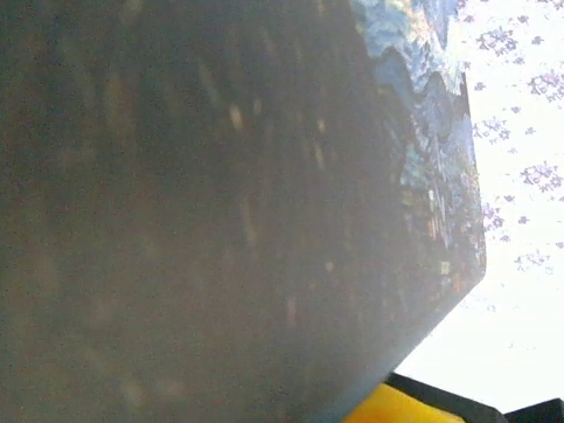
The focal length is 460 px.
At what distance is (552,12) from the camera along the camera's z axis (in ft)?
1.95

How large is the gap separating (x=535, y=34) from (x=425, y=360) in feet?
1.50

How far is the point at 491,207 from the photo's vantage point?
0.62 m

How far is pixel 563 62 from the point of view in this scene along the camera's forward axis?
59.5cm

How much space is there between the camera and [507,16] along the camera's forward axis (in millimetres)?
607

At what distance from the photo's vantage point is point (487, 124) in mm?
619

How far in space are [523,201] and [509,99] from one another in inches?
5.31

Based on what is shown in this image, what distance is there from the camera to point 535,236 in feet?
2.00

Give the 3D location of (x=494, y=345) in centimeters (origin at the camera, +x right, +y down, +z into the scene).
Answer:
(28.5, 18.0, 62.5)

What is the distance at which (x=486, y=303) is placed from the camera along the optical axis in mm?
626

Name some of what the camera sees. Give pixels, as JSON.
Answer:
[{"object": "box", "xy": [175, 187]}]

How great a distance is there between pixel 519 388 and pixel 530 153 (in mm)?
311

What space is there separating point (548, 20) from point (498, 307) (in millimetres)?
379

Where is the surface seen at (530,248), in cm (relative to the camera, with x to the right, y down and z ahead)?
(32.6, 4.8, 61.2)

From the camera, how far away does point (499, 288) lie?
622 millimetres
